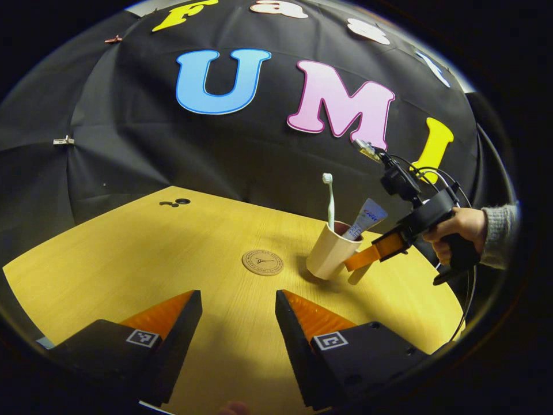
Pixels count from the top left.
How far is the surface at [262, 244] from me, looking through this camera, in mm? Digits only.
450

Give the depth of the surface at [226, 326] relative to the camera. Use mm. Digits only.
198

distance camera the surface at [254, 222]
Use mm. Digits only.
573

Less than 370 mm between the lens and the surface at [259, 331]? Reply YES or NO.
YES

